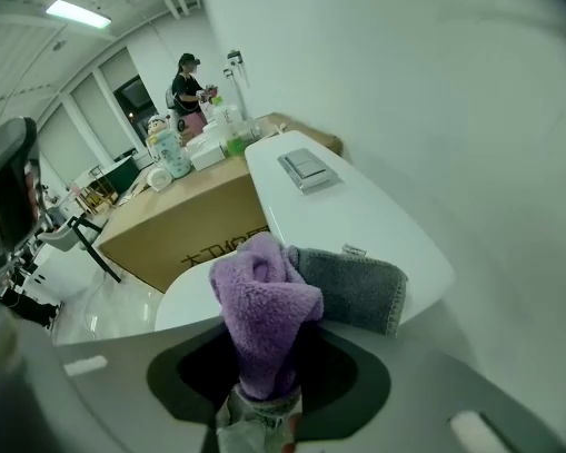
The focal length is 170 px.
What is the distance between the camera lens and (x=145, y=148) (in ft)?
9.643

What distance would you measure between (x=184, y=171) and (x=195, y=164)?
5.9 centimetres

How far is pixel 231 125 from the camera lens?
0.470 metres

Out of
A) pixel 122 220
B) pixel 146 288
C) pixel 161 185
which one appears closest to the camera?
pixel 122 220

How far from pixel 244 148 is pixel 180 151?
22.4 centimetres

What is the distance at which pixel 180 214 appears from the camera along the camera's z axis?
40.7 centimetres

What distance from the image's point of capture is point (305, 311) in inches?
2.93

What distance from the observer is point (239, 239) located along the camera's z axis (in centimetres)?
54.7

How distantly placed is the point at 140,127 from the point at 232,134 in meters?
4.132

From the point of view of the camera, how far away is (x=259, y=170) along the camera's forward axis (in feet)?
0.796

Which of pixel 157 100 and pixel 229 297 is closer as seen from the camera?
pixel 229 297

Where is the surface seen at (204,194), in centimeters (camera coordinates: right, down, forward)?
(-19.8, -8.3, 39.4)

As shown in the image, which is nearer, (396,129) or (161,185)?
(396,129)

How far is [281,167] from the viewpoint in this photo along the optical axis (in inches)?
9.04

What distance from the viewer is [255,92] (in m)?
1.117

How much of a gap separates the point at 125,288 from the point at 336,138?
1798mm

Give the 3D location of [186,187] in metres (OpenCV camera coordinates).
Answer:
(-0.285, -0.118, 0.447)

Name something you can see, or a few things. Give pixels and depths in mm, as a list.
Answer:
- wad (264, 299): 70 mm
- flush plate (305, 166): 189 mm
